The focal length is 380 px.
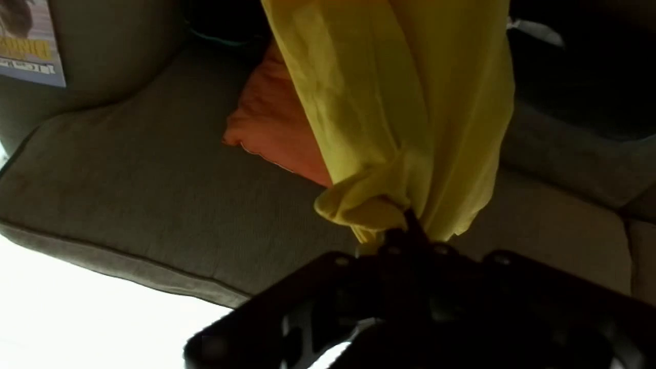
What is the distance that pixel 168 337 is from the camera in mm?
769

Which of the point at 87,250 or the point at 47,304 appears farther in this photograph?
the point at 47,304

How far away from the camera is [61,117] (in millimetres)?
654

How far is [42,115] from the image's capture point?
66.3cm

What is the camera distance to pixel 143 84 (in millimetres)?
704

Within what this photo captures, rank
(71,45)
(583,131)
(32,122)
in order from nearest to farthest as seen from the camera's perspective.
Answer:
(71,45) < (32,122) < (583,131)

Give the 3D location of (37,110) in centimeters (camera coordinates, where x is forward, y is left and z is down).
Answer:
(65.6, 51.0, -13.3)

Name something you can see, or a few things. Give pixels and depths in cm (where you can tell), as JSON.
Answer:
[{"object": "yellow pillow", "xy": [369, 91]}, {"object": "orange pillow", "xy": [279, 123], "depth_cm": 60.4}]

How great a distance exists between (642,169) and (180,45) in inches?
41.56

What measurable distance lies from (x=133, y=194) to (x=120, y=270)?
0.15 metres

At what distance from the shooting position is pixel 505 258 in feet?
0.40

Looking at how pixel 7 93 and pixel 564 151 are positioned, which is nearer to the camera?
pixel 7 93

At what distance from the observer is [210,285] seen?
0.68 m

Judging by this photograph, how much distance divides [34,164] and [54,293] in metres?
0.27

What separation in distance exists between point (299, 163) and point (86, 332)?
55.8cm

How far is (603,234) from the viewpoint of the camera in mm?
911

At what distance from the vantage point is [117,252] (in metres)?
0.64

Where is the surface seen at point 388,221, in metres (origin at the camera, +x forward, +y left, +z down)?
(0.155, -0.024, 0.014)
